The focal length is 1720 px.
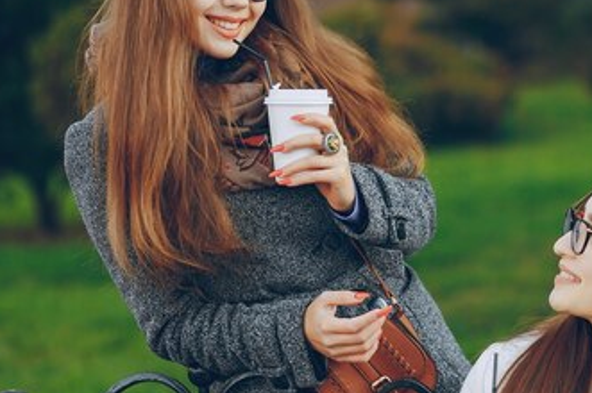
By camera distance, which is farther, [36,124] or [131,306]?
[36,124]

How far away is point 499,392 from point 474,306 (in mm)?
6028

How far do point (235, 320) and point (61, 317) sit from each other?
6.52 meters

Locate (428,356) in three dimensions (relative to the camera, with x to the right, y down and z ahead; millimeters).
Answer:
(271, 328, 3508)

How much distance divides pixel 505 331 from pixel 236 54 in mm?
5267

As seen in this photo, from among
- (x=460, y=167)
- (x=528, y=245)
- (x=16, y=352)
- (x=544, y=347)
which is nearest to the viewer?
(x=544, y=347)

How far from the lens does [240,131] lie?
11.5ft

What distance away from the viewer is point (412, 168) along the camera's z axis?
3.64 metres

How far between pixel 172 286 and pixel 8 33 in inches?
376

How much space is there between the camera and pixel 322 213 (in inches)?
139

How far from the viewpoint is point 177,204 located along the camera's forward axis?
343 cm

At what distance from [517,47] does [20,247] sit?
10.4 m

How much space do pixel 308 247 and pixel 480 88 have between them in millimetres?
12946

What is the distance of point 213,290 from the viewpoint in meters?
3.55

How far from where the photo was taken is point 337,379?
3476mm

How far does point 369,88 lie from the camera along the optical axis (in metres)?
3.66

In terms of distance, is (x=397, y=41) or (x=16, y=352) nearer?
(x=16, y=352)

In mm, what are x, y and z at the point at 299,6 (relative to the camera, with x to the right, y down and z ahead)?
(8, -403, 3662)

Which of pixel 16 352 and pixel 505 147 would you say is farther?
pixel 505 147

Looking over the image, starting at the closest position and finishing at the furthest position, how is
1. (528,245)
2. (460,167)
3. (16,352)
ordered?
(16,352) → (528,245) → (460,167)

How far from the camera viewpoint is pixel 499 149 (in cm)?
1580

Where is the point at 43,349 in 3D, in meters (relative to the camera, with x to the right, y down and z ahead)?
(-1.31, 0.80, 9.04)

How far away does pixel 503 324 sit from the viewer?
29.0 ft
